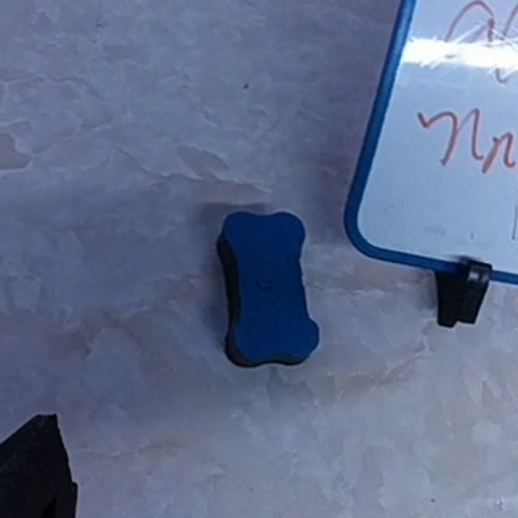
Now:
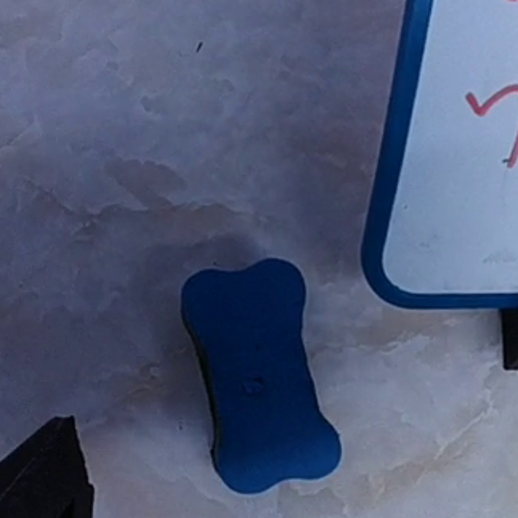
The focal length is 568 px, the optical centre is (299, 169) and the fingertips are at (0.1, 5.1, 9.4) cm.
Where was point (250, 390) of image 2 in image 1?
[263, 286]
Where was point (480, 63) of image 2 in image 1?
[427, 95]
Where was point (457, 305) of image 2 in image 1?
[405, 261]
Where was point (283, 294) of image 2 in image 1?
[290, 233]
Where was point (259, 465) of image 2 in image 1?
[260, 339]
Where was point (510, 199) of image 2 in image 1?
[444, 188]
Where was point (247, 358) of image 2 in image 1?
[263, 268]
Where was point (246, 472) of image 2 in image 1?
[251, 341]
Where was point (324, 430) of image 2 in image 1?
[309, 324]
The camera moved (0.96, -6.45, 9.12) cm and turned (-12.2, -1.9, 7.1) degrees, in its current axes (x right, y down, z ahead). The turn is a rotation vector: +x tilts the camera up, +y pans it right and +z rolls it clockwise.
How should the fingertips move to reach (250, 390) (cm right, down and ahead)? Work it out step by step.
Same point in image 1: (263, 286)
Lens distortion: large, but it has little effect on this depth
With the camera's turn undone = (263, 286) rotated by (12.2, 1.9, -7.1) degrees = (289, 166)
Parallax in y = 166 - 390 = -224 px
Pixels from centre = 166 - 169 = -3 px
Depth = (focal length * move down - pixels from centre * move ahead) / parallax = (568 * (-6.45) - (-3) * 9.12) / (-224) = (-3663.6 - (-27.36)) / (-224) = -3636.24 / (-224) = 16.2 cm
Right of the camera ≈ -1.5 cm
Down from the camera ≈ 6.7 cm
From the fingertips = (right, down, depth) - fingertips = (-1.5, 6.7, 16.2) - (0.1, 5.1, 9.4) = (-1.6, 1.6, 6.8) cm
Would the fingertips close on that exact spot? no
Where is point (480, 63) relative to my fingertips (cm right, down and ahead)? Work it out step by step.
Same point in image 1: (427, 95)
Lens distortion: small
With the camera's turn undone = (427, 95) rotated by (12.2, 1.9, -7.1) degrees = (436, -52)
Parallax in y = -52 - 63 = -115 px
Pixels from centre = -52 - 169 = -221 px
Depth = (focal length * move down - pixels from centre * move ahead) / parallax = (568 * (-6.45) - (-221) * 9.12) / (-115) = (-3663.6 - (-2015.52)) / (-115) = -1648.08 / (-115) = 14.3 cm
Right of the camera ≈ 4.8 cm
Down from the camera ≈ -2.8 cm
From the fingertips = (right, down, depth) - fingertips = (4.8, -2.8, 14.3) - (0.1, 5.1, 9.4) = (4.7, -7.9, 4.9) cm
Would the fingertips close on that exact spot? no
